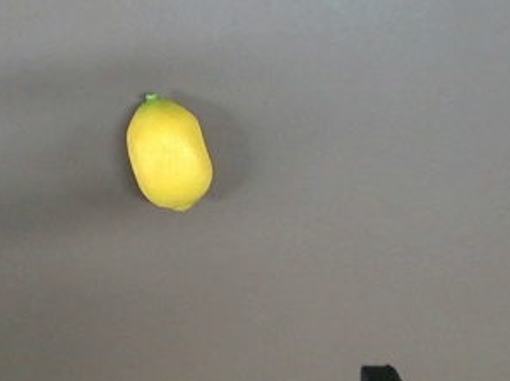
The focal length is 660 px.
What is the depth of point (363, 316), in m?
0.577
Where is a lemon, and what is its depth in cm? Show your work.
Location: (166, 149)
Edge pixels: (150, 95), (185, 209)
Size in pixels = sqrt((185 - 150)**2 + (209 - 95)**2) = 119 px
Physical size ~ 9.3 cm
Depth = focal length * physical size / size in pixels = 660 * 9.3 / 119 = 51.6 cm
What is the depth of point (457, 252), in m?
0.565
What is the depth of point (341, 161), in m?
0.549
